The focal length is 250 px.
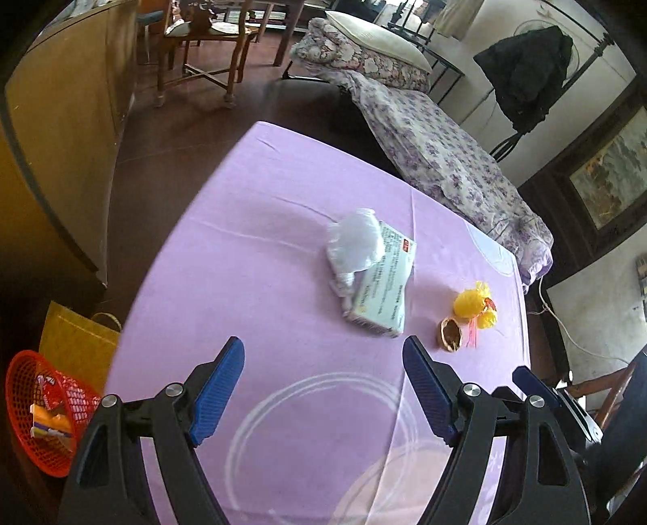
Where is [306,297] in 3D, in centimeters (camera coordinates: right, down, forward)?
(-1.4, 1.8, 19.7)

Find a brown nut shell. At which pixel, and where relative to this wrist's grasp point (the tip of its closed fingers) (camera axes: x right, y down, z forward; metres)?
(450,334), offset (0.123, 0.024, 0.087)

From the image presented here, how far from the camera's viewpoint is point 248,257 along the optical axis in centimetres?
19.4

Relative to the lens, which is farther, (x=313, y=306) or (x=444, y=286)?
(x=444, y=286)

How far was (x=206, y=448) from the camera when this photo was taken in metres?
0.123

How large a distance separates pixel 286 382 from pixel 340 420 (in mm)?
51

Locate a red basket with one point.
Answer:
(41, 411)

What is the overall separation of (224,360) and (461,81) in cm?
208.3

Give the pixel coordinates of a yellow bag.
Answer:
(76,343)

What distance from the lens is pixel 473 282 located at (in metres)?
0.284

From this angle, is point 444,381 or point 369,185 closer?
point 444,381

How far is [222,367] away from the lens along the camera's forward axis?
87mm

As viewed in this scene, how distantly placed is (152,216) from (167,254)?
69.1 cm

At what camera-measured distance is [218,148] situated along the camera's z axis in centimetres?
87.1

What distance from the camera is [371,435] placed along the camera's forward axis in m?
0.165

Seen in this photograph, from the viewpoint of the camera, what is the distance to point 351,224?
0.656 feet

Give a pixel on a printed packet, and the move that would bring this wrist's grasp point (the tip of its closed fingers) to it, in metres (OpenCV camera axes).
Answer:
(384, 291), offset (0.049, -0.022, 0.068)

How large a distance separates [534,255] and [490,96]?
121.6 centimetres

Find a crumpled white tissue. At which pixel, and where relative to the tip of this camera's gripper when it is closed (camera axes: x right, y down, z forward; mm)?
(356, 242), offset (25, -61, 64)

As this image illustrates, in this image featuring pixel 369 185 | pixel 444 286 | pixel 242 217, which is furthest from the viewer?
pixel 369 185

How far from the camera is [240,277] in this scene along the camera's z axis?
184mm

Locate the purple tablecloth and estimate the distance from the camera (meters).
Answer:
(262,242), 0.203 meters

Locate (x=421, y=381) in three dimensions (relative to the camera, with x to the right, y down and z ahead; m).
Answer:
(0.039, 0.043, 0.089)
